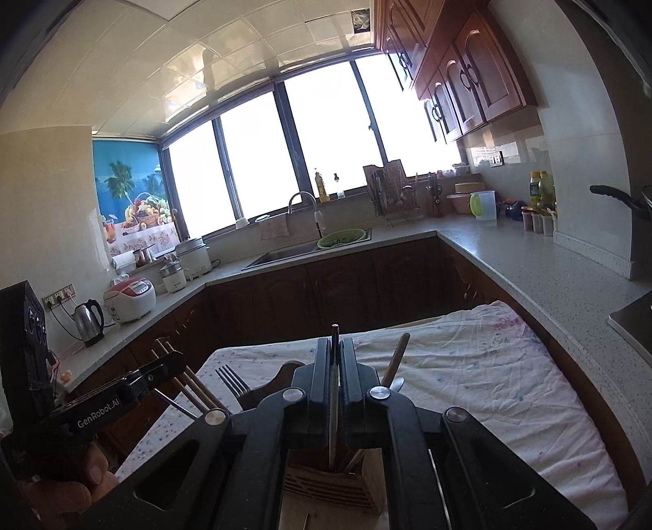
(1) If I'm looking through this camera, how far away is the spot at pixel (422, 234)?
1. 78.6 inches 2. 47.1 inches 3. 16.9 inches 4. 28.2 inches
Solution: 2
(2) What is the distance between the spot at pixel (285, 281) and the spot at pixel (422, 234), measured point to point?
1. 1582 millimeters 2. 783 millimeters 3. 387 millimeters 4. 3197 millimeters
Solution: 2
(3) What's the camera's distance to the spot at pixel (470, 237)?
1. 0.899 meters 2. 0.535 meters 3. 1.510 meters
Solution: 1
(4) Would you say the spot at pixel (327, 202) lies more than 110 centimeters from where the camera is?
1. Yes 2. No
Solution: 1
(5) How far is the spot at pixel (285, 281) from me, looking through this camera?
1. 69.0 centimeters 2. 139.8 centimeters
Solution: 2
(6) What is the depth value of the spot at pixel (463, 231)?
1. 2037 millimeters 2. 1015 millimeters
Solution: 2
